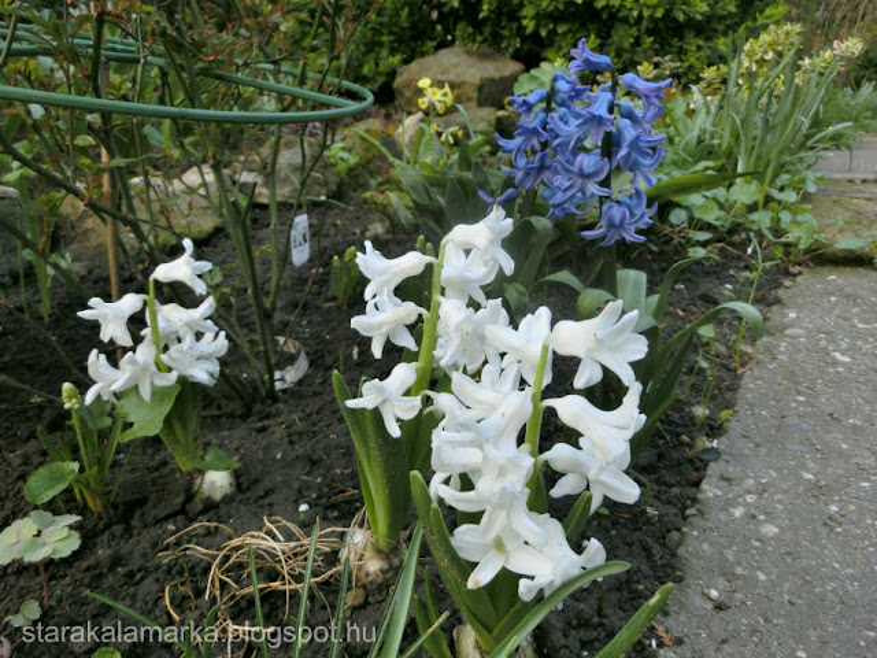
From where the camera sits, does the hyacinth leaf at (452,565) lie nearer than the large rock at (459,77)? Answer yes or no.

yes

What's the camera's distance to the green stem at (536,424)? Give it in cm.

46.4

What is the depth value of the flower stem at (429,331)? Give it in cm.

52.2

what depth is the surface at (583,34) at
Give it in cm.

192.7

Q: distance between the surface at (652,464) and the flower stem at (429,331)? Give it in cm.

26.5

